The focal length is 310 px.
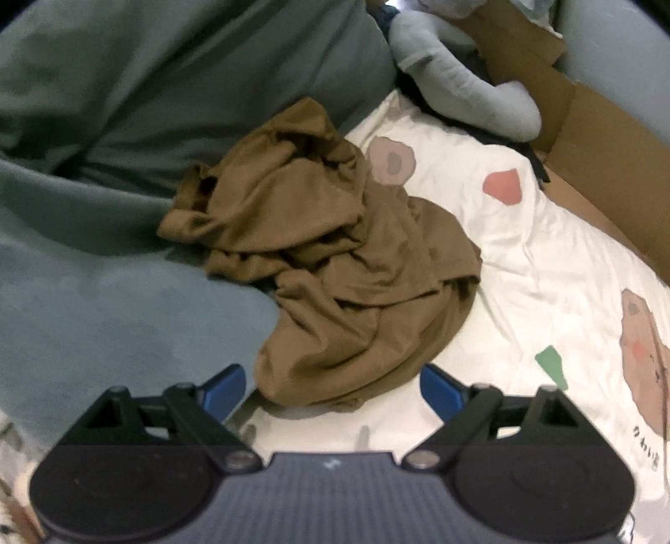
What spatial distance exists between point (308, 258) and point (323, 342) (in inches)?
3.24

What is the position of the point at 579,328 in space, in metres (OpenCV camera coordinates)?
(0.303, 0.049, 0.298)

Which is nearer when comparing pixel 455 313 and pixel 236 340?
pixel 236 340

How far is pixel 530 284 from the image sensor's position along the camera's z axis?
0.327m

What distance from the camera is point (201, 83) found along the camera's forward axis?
9.70 inches

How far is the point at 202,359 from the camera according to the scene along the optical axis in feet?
0.665

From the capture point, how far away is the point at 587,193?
1.502ft

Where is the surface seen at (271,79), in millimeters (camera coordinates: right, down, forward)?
(-76, -243, 294)

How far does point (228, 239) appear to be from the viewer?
0.246m

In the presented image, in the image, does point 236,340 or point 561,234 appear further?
point 561,234

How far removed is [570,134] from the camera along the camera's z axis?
0.420 metres

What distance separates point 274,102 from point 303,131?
0.054 metres

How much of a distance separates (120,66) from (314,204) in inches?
9.78

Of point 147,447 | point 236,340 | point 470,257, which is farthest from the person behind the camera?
point 470,257

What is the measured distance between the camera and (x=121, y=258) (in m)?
0.209

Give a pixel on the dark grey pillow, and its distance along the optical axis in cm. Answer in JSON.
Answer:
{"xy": [168, 75], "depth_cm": 21.7}

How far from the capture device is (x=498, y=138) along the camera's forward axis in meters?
0.398

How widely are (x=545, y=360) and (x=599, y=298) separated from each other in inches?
6.23

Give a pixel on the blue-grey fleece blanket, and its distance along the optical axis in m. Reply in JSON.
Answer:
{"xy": [105, 301], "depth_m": 0.168}
